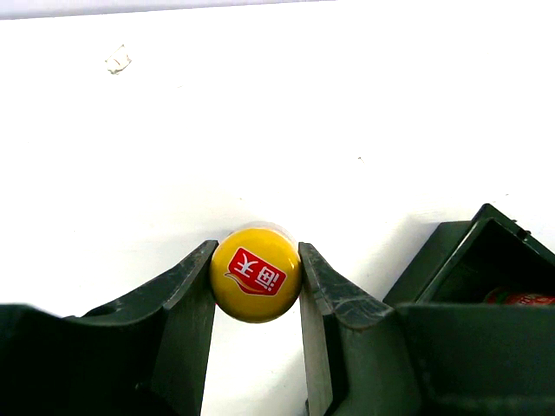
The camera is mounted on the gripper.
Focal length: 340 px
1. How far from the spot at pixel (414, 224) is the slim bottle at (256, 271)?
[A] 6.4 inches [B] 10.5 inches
B
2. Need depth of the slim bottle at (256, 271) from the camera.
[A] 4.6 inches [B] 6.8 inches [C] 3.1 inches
A
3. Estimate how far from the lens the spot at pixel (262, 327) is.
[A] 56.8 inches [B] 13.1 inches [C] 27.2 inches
B
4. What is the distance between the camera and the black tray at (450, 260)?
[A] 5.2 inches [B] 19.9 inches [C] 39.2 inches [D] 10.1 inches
D
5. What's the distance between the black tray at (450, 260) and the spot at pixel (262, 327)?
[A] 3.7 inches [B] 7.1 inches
B
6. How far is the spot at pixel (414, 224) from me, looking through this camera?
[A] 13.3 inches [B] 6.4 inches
A
